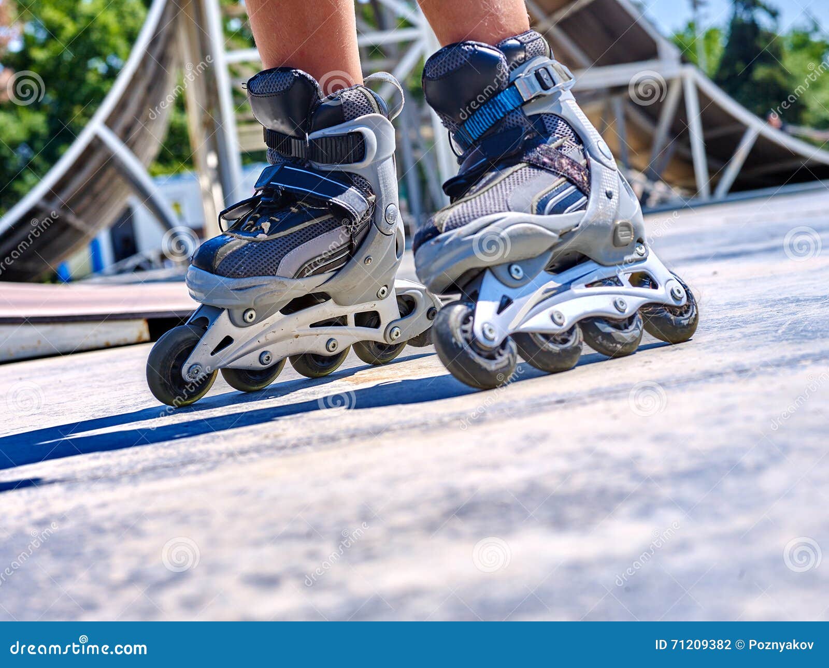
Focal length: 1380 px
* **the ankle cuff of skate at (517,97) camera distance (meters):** 1.22
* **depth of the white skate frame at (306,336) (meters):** 1.36
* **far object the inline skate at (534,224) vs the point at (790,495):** inline skate at (534,224)
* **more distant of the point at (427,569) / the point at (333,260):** point at (333,260)
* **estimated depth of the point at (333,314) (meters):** 1.38
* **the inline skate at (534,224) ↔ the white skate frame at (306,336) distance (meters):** 0.29
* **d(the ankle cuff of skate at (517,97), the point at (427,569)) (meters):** 0.56
